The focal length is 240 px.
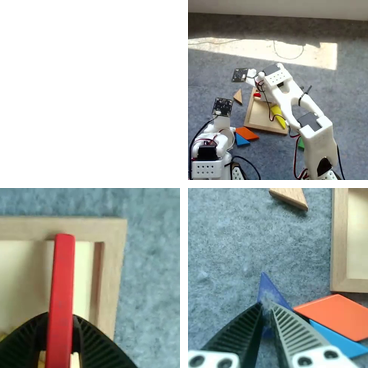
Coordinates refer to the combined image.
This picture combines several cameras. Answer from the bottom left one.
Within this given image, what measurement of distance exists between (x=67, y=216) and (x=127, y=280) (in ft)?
0.15

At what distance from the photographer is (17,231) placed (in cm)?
10.2

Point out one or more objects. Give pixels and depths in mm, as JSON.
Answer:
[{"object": "wooden tray", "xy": [112, 270], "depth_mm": 115}]

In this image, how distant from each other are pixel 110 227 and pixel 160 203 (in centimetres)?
2.7

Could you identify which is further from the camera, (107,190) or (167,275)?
(167,275)

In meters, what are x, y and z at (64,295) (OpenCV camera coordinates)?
(-0.010, 0.007, 0.094)

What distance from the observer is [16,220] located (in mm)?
100

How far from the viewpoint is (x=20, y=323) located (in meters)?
0.13

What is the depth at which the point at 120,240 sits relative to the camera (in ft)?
0.36

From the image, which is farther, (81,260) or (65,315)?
(81,260)

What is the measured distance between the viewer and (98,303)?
4.80 inches

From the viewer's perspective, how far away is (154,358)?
0.489 ft

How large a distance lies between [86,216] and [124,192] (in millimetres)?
20

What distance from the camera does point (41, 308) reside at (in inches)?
4.90

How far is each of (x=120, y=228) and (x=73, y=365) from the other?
3.33 inches

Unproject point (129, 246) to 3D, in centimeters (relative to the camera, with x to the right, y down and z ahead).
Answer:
(2.0, -1.6, 12.0)

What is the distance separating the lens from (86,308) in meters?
0.13
